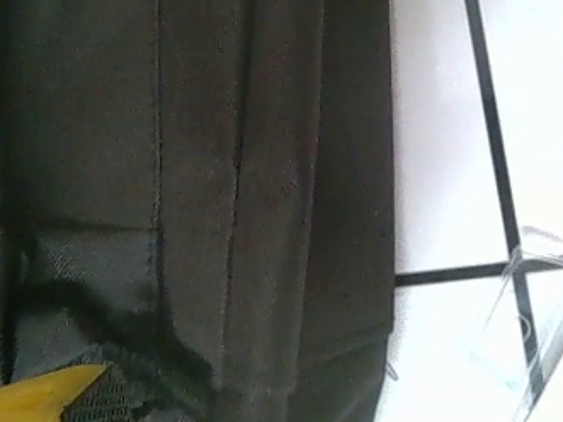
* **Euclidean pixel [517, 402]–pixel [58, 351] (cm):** 13
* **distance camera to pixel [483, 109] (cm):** 19
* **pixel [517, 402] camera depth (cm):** 19
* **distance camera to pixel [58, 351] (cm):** 20
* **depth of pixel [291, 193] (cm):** 14
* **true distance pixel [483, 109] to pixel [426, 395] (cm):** 9
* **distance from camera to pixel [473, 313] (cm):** 20
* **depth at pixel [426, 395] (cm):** 20
